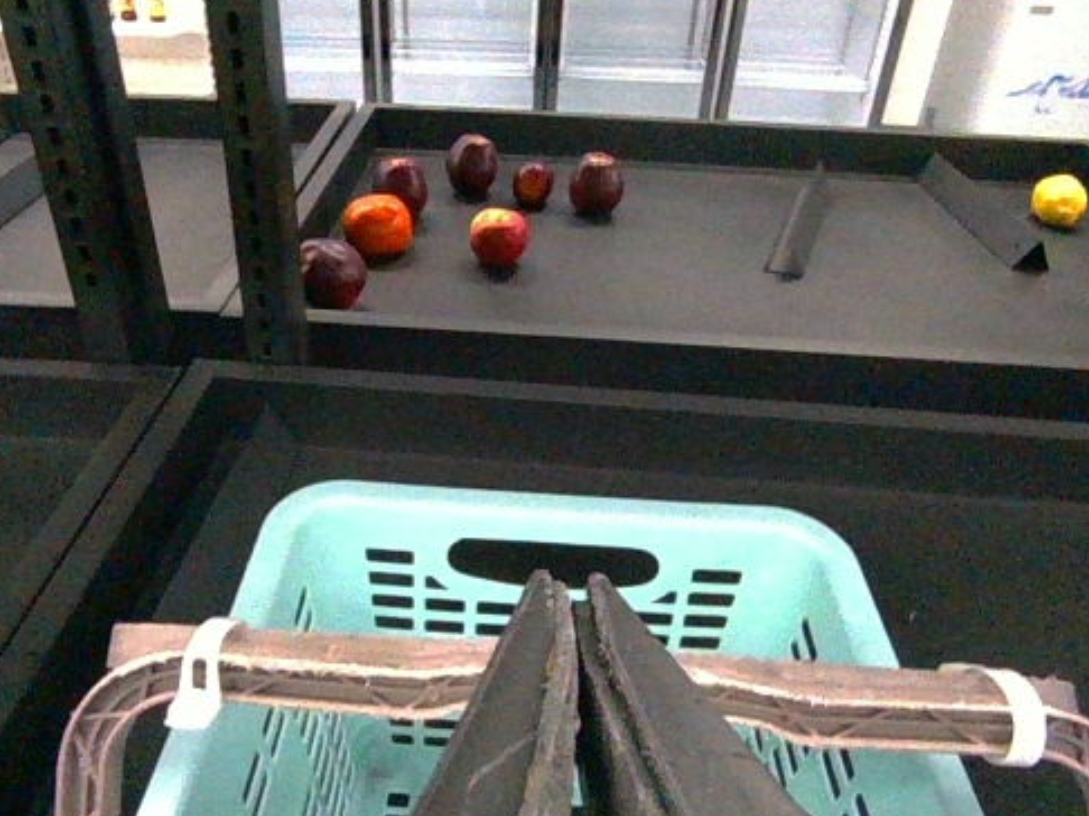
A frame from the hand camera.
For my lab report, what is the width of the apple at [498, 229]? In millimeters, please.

Around 77 millimeters across.

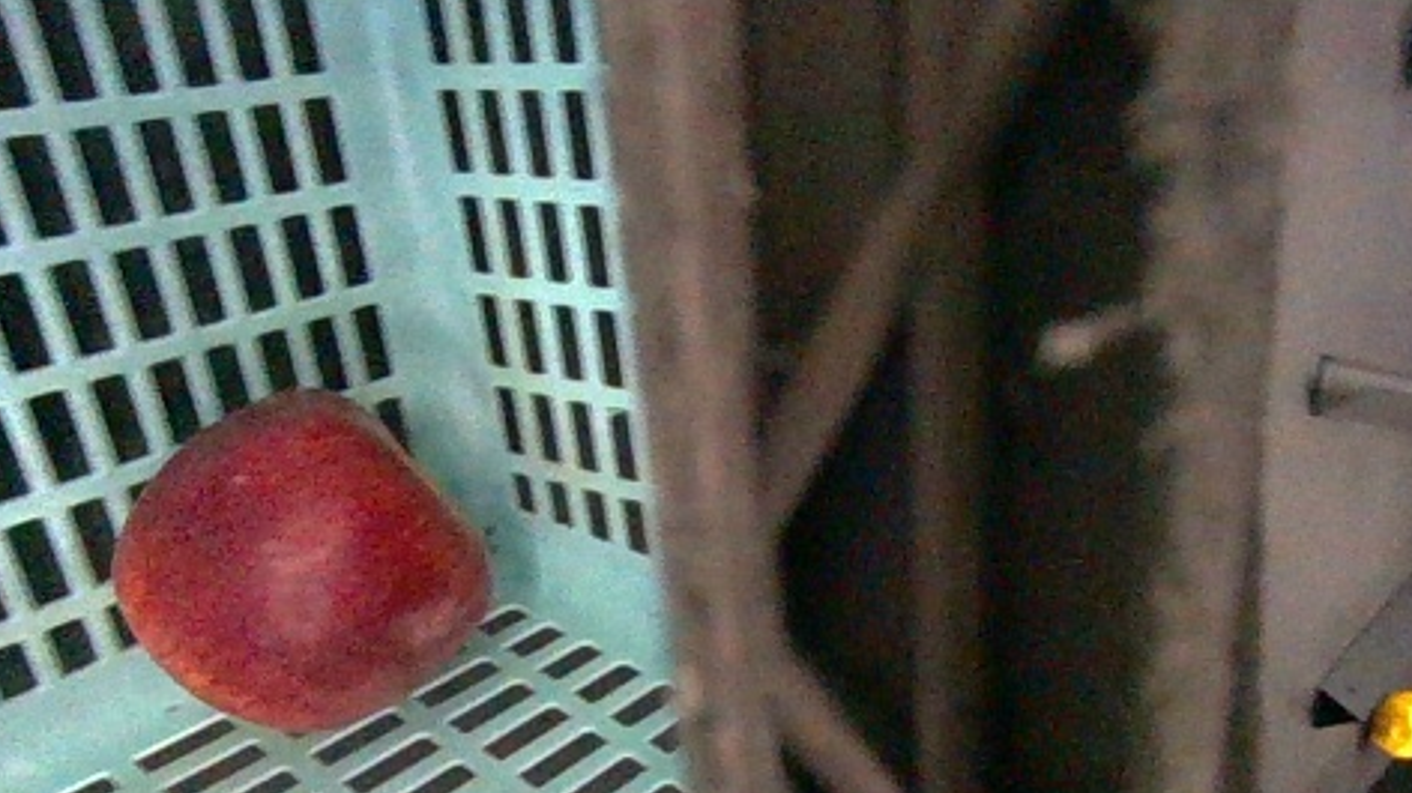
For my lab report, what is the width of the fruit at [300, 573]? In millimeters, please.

Around 75 millimeters across.

